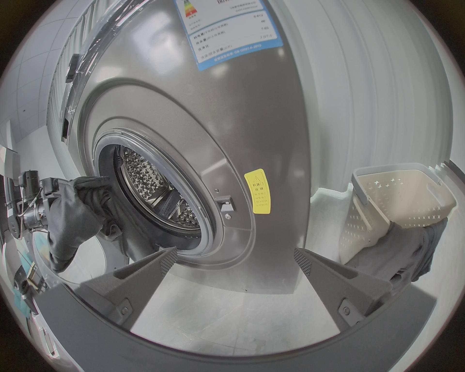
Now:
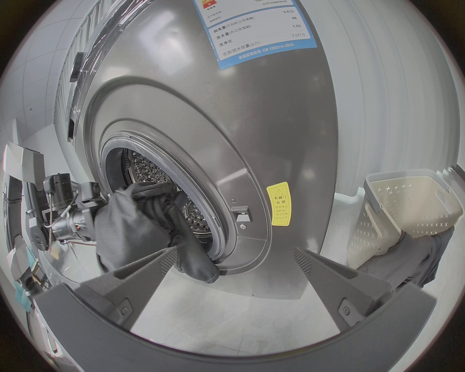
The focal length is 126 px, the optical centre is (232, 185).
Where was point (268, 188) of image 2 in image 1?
[245, 175]
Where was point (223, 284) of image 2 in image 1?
[217, 281]
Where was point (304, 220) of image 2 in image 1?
[285, 208]
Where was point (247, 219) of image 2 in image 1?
[231, 209]
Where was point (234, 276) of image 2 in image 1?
[226, 271]
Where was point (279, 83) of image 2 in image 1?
[250, 80]
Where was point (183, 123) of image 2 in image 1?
[169, 119]
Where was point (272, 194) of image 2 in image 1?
[250, 181]
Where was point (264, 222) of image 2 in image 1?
[247, 211]
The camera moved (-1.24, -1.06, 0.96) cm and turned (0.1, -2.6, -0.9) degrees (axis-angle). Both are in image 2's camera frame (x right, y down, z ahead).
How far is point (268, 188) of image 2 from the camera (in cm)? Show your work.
In image 1: (245, 175)
Lens distortion: small
Corrected for the turn = (245, 175) rotated by (-0.1, 2.6, 0.9) degrees = (251, 175)
Shift in x = 251 - 268 = -17 px
Pixels from centre = 251 - 232 = 19 px
Depth = (focal length · move right - pixels from centre · move ahead) / shift = (126 · (-1.24) - 19 · 0.96) / (-17) = (-156.24 - 18.24) / (-17) = -174.48 / (-17) = 10.3 cm
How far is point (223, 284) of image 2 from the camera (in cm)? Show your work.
In image 1: (217, 281)
Lens distortion: too large to triangulate
Estimated depth ≈ 34.8 cm
